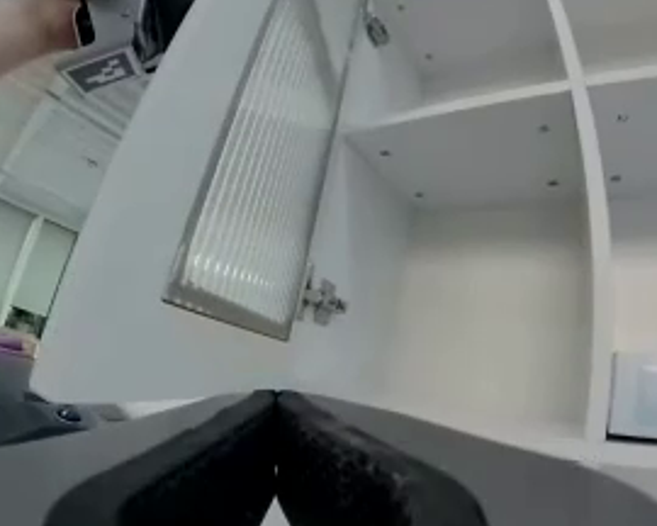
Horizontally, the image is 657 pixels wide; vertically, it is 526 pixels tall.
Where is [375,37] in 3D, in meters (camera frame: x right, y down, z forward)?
(0.082, -0.355, 0.519)

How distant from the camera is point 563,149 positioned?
15.24 inches

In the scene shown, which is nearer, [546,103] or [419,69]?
[546,103]

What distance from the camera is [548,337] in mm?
456

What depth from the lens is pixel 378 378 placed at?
0.535m

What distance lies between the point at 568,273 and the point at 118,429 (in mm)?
535

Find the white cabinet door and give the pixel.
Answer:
[268,110]

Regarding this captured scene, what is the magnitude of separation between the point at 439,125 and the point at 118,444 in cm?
41.7

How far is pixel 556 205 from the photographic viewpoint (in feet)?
1.616

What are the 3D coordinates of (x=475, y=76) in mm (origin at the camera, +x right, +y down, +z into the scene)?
(290, -347, 630)

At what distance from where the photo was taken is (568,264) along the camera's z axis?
465mm

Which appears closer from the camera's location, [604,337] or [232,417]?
[232,417]

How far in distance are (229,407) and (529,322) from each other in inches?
18.92

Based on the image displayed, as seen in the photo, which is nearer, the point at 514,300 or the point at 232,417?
the point at 232,417

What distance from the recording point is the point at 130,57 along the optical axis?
0.640ft

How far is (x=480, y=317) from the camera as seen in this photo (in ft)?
1.689

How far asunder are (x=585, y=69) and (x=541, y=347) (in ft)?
1.553

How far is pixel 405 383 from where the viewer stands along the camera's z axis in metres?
0.545
